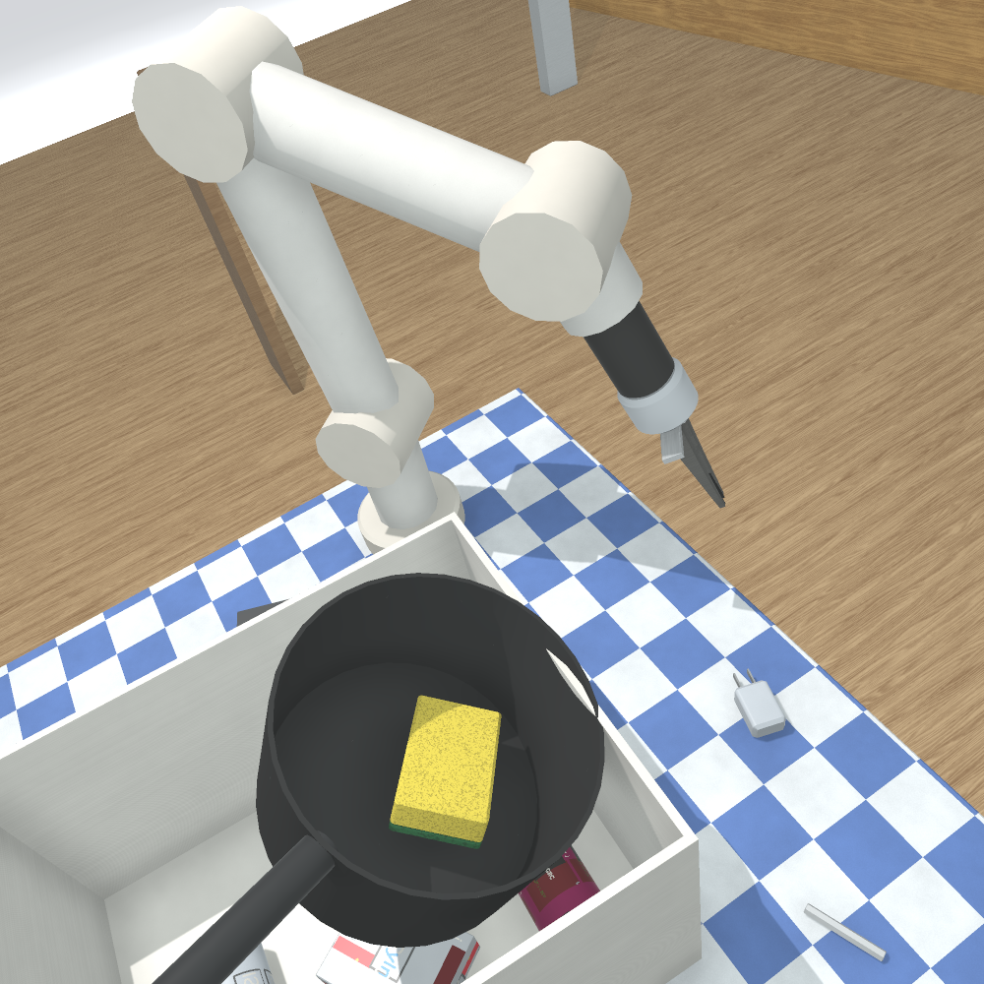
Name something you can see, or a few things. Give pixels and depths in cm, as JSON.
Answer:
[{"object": "pot", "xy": [358, 757], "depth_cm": 60.3}, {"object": "sponge", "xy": [448, 772], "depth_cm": 56.4}]

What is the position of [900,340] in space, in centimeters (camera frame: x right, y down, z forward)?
(102.2, -37.8, 222.1)

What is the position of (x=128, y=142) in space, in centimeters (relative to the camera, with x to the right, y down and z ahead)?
(-163.9, -157.7, 400.4)

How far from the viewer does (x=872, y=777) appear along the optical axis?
2.325 feet

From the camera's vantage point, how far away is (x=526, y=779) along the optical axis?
627 mm

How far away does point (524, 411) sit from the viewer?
3.539 feet

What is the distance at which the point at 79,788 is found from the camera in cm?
65.7

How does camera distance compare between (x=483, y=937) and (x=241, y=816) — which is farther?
(x=241, y=816)

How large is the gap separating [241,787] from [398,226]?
2583mm

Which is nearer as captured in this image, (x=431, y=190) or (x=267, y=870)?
(x=431, y=190)

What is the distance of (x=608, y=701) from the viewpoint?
79.6 cm

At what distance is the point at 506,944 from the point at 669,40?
3823 mm

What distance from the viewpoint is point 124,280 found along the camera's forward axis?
3.142 meters

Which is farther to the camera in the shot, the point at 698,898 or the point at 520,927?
the point at 520,927

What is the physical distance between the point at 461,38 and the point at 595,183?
4.016 metres

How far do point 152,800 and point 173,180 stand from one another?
3.462 meters

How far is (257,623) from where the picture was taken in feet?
2.115

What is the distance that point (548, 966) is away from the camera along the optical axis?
1.610 ft
